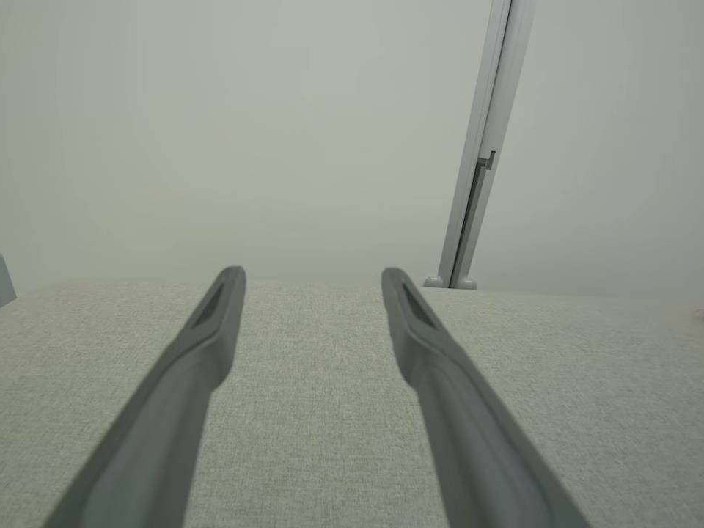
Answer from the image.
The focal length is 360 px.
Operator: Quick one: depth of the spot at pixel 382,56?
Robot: 60.3 centimetres
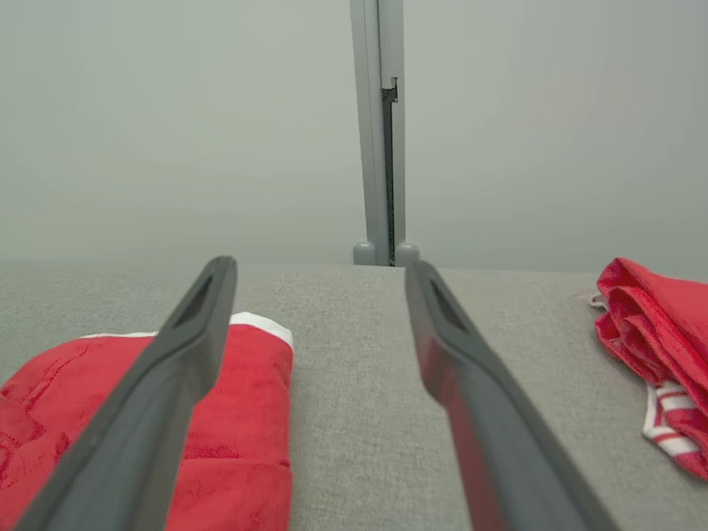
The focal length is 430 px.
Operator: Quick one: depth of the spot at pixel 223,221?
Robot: 77.0 centimetres
